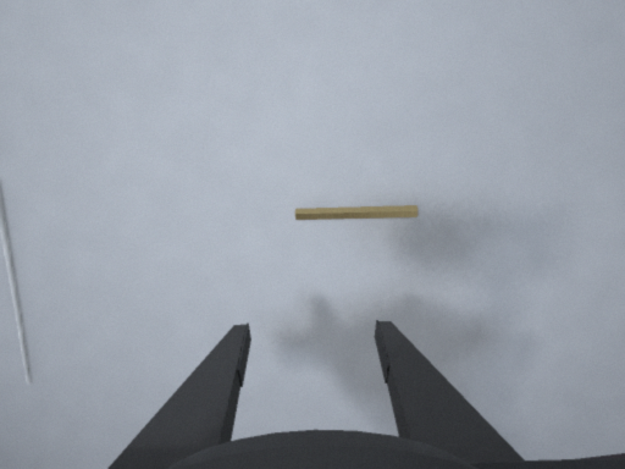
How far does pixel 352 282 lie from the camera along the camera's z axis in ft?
0.646

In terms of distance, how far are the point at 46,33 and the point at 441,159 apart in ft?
0.613

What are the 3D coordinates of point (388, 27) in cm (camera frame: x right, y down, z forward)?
(3.1, -8.3, 13.1)

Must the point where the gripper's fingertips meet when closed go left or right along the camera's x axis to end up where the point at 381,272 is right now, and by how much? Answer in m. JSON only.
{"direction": "right", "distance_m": 0.040}

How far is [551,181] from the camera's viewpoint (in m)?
0.156

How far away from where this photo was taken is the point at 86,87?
155 millimetres

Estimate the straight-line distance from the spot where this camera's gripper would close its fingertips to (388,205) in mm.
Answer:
83

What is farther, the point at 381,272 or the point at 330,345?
the point at 330,345

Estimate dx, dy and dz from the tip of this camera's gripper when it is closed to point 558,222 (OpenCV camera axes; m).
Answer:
(0.124, -0.040, 0.049)

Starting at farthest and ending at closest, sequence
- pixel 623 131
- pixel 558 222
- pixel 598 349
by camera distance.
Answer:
pixel 598 349, pixel 558 222, pixel 623 131

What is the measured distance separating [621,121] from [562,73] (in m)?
0.036

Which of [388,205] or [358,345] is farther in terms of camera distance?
[358,345]

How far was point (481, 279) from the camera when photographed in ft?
0.613

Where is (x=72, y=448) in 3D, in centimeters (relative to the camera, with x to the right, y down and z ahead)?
(-24.9, 22.2, 33.9)

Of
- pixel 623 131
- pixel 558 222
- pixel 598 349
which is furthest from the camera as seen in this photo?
pixel 598 349

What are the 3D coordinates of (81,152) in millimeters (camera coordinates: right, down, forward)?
(-121, -43, 172)

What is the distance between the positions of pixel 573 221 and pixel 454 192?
0.203 feet

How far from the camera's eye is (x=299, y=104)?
0.149 m

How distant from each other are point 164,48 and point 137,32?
0.040ft

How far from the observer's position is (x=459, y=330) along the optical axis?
0.208m

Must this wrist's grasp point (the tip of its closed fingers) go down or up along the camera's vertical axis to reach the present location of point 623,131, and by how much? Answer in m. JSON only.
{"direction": "up", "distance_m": 0.079}

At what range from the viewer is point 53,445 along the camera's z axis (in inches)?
13.37

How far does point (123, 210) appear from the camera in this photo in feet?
0.614

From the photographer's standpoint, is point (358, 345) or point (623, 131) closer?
point (623, 131)

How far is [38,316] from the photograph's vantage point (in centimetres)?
24.1

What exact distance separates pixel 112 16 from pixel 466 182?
175 mm

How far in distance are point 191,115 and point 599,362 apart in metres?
0.284
